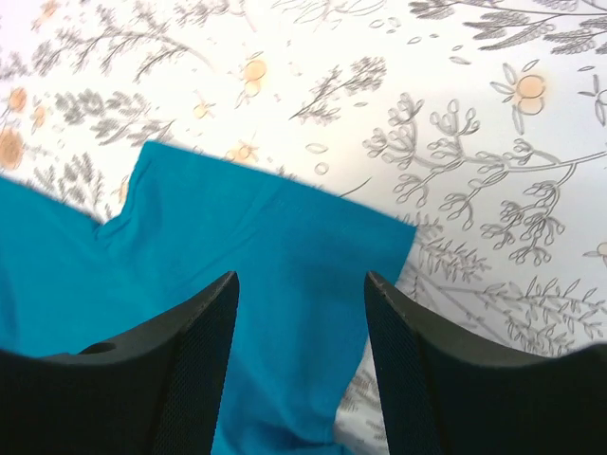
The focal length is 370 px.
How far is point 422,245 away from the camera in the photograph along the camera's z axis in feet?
0.596

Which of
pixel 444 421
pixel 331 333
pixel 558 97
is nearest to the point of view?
pixel 444 421

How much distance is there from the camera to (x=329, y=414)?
0.659ft

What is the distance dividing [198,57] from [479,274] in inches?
7.75

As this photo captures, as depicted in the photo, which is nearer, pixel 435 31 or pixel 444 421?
pixel 444 421

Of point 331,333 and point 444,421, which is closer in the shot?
point 444,421

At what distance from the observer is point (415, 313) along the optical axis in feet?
0.326

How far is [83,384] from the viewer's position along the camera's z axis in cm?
4.8

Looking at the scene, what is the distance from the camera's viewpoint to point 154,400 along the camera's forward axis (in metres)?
0.069

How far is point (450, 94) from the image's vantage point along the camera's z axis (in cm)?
17.5

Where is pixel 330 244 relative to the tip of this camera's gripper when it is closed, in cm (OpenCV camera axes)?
(1.5, -1.3, 4.8)

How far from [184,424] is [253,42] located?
19.5 cm

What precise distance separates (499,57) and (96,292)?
276 mm

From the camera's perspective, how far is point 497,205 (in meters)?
0.170

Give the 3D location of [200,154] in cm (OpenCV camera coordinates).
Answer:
(-6.2, -4.6, 22.3)

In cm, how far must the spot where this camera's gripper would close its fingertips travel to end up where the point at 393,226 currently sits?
6.3

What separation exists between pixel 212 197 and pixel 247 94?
0.205 ft

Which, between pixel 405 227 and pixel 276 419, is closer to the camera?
pixel 405 227

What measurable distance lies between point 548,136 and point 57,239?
12.05 inches

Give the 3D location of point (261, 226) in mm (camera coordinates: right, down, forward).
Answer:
(-24, -3, 211)

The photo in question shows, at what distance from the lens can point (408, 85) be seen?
18.1cm

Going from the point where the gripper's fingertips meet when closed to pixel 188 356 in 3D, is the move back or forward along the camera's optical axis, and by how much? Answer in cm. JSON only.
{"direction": "back", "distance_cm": 6.1}

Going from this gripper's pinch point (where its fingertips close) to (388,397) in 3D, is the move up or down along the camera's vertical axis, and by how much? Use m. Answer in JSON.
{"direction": "down", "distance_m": 0.030}

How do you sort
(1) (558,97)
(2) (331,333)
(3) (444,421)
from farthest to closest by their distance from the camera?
1. (2) (331,333)
2. (1) (558,97)
3. (3) (444,421)

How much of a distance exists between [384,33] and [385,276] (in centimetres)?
12.1

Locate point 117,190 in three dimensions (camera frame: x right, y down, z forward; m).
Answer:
(-0.124, -0.028, 0.247)

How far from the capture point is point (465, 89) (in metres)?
0.172
